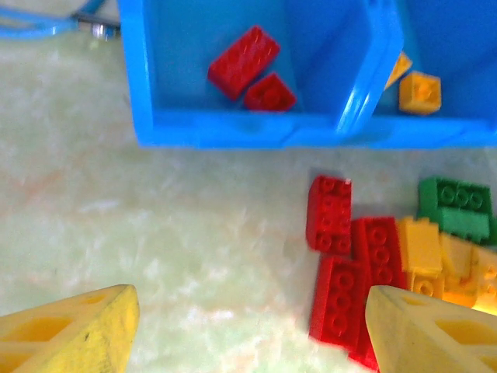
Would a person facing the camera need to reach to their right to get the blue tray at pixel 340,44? no
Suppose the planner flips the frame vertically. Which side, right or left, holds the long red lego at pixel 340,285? right
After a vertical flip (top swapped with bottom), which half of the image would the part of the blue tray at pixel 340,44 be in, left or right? right
